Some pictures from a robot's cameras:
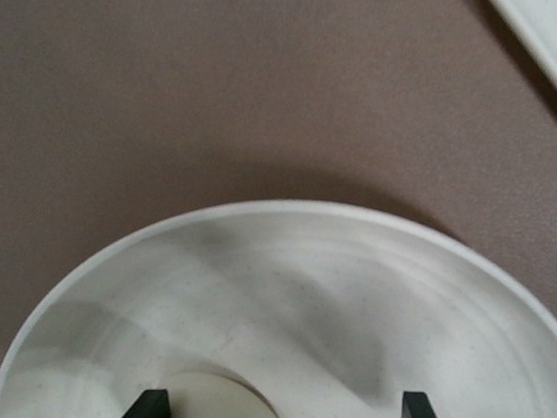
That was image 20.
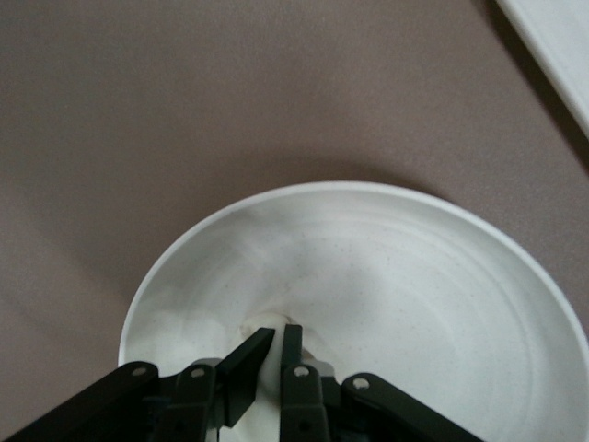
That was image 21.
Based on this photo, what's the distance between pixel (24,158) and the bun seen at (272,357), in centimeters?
~14.8 cm
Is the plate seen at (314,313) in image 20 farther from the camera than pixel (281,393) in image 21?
Yes
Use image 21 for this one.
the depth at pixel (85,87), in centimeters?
~15.5 cm
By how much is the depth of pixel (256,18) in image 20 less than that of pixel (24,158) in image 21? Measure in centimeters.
2.2 cm
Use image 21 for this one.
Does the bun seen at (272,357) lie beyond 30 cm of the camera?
No
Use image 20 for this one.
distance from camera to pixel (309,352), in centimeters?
~15.9 cm
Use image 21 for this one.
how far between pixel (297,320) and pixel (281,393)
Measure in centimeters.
~5.4 cm
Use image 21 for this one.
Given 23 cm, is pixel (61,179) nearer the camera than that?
Yes
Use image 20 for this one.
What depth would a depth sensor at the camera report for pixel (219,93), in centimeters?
~15.1 cm
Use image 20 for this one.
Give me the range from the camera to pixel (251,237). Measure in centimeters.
~15.0 cm
